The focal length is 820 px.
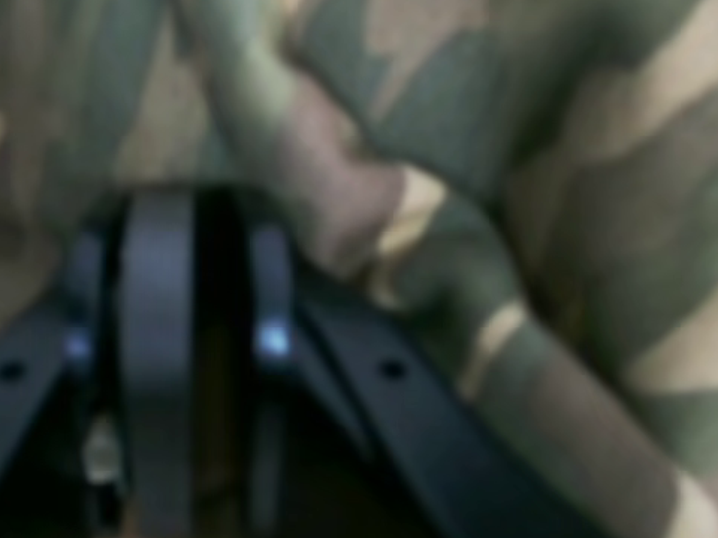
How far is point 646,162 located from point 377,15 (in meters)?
0.04

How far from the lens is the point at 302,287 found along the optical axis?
3.77 inches

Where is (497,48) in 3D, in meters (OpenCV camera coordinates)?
(0.017, -0.028, 0.109)

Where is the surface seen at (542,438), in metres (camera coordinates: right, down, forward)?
(0.021, 0.020, 0.101)

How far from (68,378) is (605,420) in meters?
0.06

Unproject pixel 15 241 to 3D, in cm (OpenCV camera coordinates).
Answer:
(-5.1, -0.4, 11.4)

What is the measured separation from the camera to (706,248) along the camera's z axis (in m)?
0.10

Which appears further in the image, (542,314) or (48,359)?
(542,314)

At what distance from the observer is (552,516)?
66 mm

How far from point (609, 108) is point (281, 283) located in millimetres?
44

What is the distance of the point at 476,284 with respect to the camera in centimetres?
10.6

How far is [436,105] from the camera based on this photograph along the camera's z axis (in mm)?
109

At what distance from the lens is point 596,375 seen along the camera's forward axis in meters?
0.11

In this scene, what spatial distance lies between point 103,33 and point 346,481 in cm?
6.8

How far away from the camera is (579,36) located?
10.6 cm

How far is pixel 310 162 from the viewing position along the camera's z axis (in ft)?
0.35

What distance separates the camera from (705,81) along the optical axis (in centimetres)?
10.3

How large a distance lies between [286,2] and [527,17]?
3.1 centimetres
